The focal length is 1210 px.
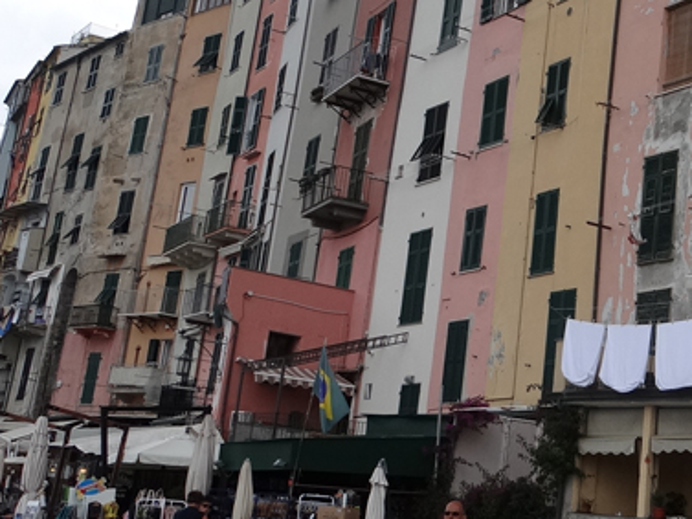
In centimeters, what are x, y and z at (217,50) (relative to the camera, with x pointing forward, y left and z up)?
(4610, 474, 784)

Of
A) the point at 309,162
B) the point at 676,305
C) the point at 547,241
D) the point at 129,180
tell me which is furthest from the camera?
the point at 129,180

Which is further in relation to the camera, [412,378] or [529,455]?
[412,378]

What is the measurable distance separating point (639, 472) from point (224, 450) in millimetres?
11889

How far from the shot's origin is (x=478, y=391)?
2551 centimetres

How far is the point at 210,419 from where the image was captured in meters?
23.2

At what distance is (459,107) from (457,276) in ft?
14.3

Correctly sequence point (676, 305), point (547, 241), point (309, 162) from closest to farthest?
point (676, 305) < point (547, 241) < point (309, 162)

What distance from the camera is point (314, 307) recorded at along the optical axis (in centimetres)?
3189

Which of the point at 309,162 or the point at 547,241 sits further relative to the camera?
the point at 309,162

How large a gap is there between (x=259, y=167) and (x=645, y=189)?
768 inches

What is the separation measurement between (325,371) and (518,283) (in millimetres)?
4551

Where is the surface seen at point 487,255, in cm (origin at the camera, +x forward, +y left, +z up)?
(2631, -306, 8)

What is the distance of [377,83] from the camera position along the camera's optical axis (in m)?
32.0

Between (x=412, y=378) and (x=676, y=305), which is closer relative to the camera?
(x=676, y=305)

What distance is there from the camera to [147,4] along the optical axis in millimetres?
51318

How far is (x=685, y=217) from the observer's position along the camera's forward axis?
68.6 ft

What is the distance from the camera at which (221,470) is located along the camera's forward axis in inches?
1140

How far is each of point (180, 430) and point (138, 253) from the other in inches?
733

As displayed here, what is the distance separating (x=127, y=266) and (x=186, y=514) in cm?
3061

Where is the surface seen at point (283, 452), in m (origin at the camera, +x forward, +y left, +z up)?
(25.54, 1.21, -3.89)

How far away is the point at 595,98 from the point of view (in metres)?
24.1

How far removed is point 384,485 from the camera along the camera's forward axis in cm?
1948
